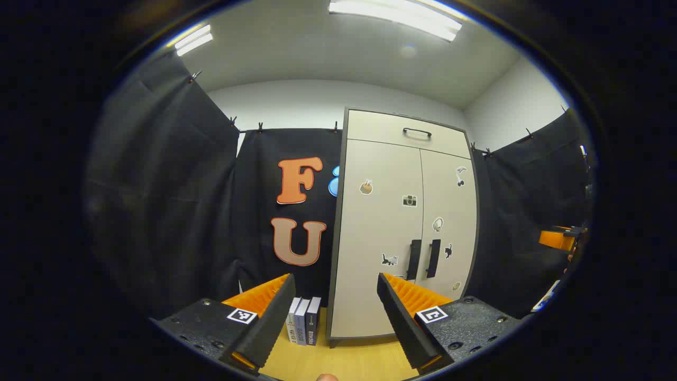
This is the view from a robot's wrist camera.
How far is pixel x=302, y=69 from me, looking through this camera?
1541 millimetres
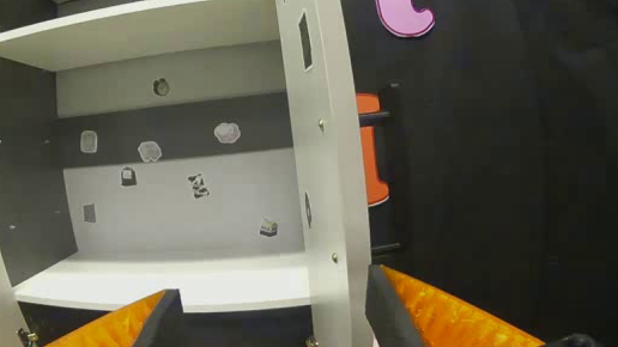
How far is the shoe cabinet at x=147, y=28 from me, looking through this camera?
531 millimetres
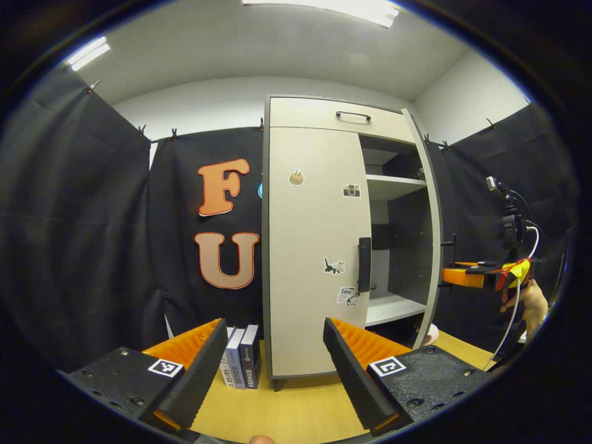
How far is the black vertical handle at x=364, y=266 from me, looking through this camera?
421 millimetres
